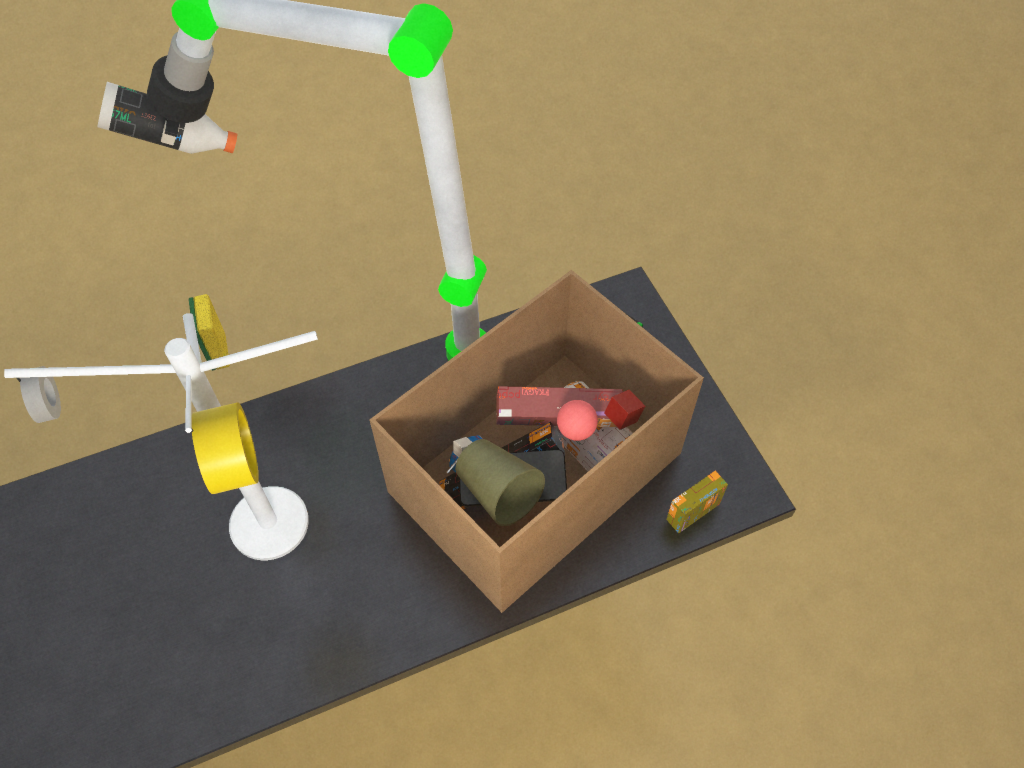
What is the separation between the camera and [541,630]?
210.6cm

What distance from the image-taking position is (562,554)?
1399 mm

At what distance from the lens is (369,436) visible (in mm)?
1527

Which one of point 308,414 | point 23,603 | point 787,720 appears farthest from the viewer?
point 787,720

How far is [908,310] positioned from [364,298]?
1.460m

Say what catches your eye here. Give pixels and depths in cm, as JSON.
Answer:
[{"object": "bottle", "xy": [150, 123], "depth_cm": 133.8}, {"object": "box", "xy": [696, 501], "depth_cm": 138.9}]

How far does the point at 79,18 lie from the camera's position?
127.47 inches

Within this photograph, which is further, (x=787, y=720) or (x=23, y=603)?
(x=787, y=720)

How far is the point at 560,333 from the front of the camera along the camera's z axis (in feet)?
5.031

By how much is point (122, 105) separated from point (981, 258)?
227.7 centimetres

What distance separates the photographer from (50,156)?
2.890m

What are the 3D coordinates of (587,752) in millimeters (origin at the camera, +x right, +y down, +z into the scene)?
(155, 755, 1969)

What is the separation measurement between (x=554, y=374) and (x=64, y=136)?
210.7 centimetres

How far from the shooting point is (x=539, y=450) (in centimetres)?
135.0

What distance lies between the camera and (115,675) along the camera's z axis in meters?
1.326

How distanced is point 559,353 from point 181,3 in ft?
2.488

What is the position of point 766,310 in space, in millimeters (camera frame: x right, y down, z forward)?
(681, -197, 2571)

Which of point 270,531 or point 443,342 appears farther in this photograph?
point 443,342
